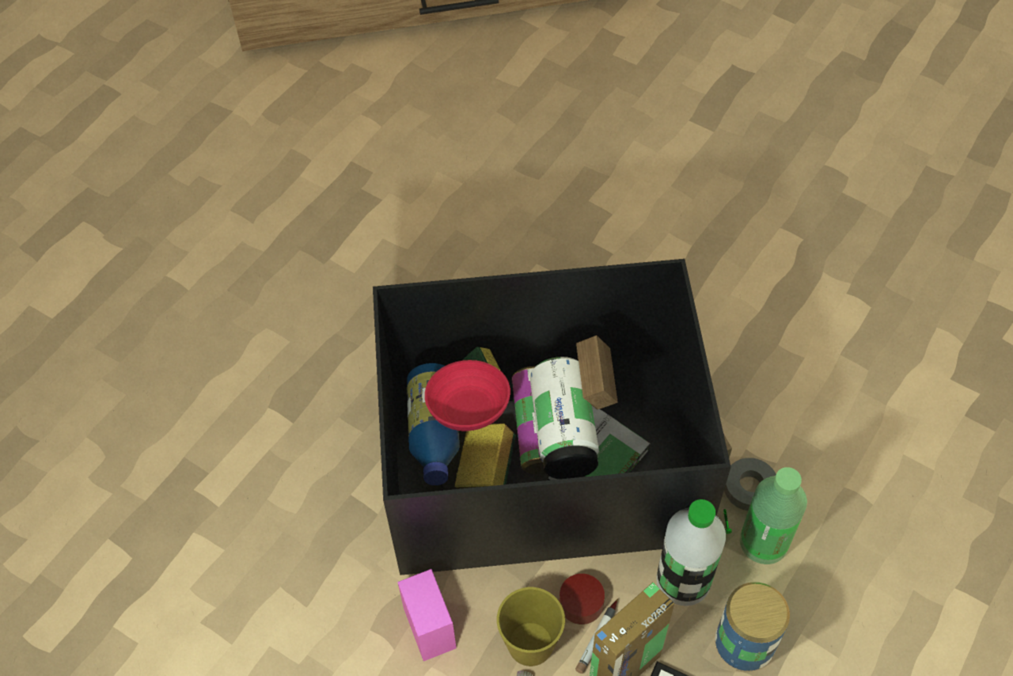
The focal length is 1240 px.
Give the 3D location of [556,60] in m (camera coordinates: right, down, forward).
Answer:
(0.085, -0.468, 2.094)

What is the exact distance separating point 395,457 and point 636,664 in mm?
416

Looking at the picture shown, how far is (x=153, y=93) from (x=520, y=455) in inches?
37.33

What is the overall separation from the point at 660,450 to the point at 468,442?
0.264m

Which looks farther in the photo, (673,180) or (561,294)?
(673,180)

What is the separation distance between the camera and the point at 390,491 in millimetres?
1477

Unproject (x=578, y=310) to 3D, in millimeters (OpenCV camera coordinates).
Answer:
(96, -36, 1656)

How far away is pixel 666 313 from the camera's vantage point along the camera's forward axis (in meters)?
1.684

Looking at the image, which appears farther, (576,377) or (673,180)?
(673,180)

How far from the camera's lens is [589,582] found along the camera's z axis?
1555mm

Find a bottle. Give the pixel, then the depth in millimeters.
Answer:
[773,517], 1488 millimeters

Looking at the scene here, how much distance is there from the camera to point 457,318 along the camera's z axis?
1643 millimetres

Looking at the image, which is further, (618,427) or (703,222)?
(703,222)

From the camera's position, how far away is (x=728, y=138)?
6.538ft

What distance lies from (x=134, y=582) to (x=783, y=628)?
32.06 inches

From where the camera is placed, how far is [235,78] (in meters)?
2.082

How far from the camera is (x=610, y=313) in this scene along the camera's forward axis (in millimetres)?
1670

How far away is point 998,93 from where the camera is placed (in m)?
2.037
